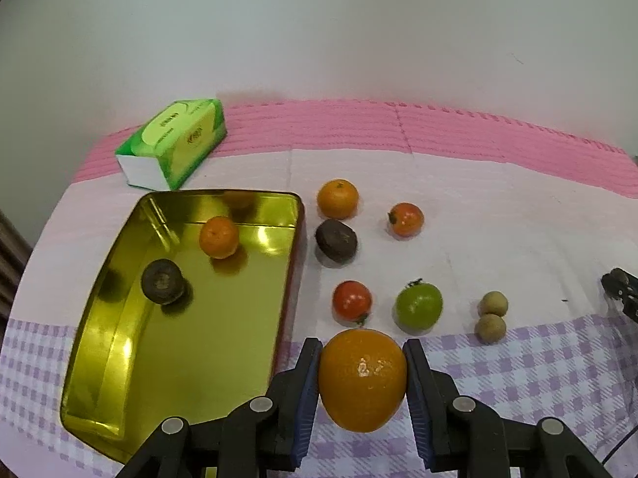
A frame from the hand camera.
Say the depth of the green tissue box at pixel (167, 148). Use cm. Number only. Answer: 27.0
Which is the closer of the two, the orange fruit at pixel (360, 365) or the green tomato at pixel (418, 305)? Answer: orange fruit
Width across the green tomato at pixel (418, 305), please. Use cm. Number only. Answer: 3.6
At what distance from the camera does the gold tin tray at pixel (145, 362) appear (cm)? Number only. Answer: 20.1
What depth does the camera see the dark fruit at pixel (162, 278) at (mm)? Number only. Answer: 218
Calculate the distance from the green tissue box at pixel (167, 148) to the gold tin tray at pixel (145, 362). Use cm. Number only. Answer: 23.0
